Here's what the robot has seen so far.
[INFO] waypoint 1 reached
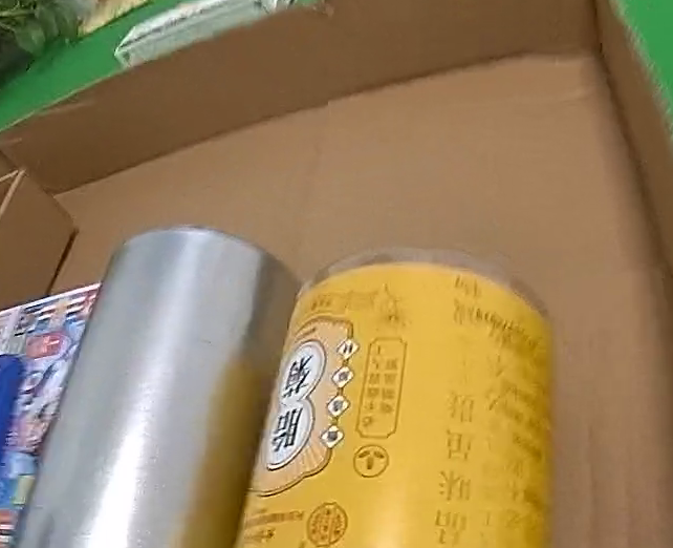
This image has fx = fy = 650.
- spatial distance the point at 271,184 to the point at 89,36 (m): 0.658
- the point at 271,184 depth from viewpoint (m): 0.368
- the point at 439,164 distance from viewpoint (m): 0.320
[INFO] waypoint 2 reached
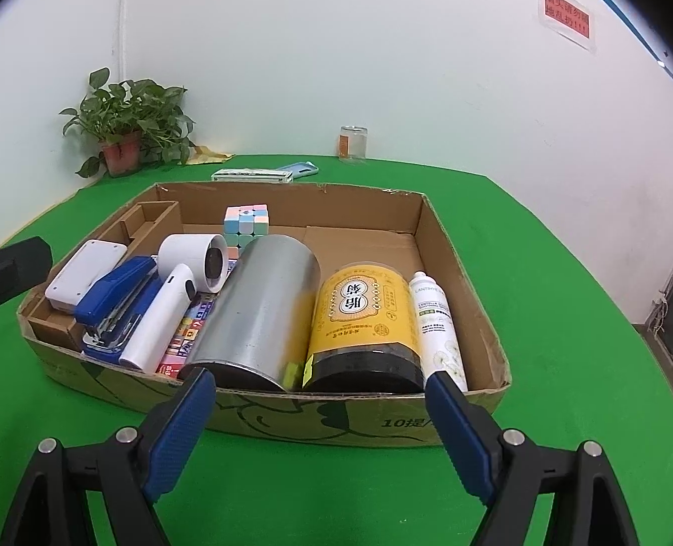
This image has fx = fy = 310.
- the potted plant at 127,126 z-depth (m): 0.689
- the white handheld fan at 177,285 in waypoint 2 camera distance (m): 0.238
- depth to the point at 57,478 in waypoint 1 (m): 0.176
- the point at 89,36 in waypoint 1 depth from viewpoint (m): 0.857
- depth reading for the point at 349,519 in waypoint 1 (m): 0.127
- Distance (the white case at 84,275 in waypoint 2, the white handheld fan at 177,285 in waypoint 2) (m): 0.122
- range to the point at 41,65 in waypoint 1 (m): 0.874
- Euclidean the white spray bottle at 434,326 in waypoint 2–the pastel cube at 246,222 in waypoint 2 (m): 0.248
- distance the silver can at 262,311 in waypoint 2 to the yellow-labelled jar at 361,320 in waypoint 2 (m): 0.067
